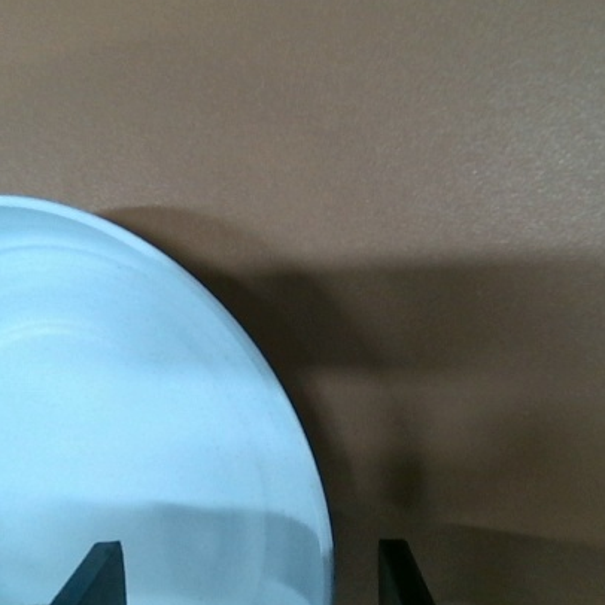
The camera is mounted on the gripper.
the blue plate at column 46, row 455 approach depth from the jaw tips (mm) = 42
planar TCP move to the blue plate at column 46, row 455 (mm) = left: 74, up: 19
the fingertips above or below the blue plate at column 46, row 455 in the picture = below
